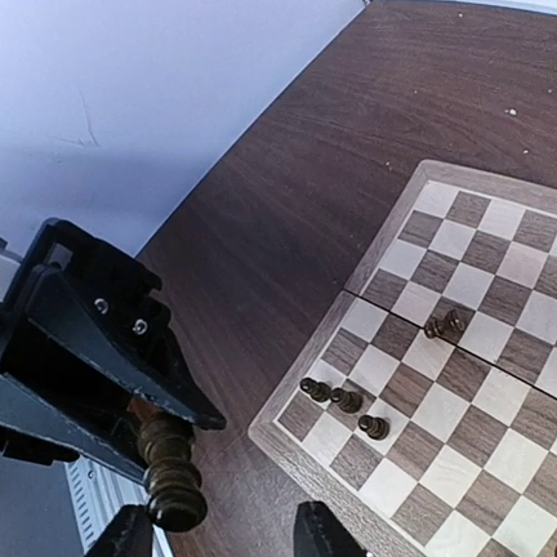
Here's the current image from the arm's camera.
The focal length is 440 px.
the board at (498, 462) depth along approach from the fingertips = 89 millimetres
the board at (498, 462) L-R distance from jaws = right 165 millimetres
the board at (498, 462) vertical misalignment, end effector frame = down 90 millimetres
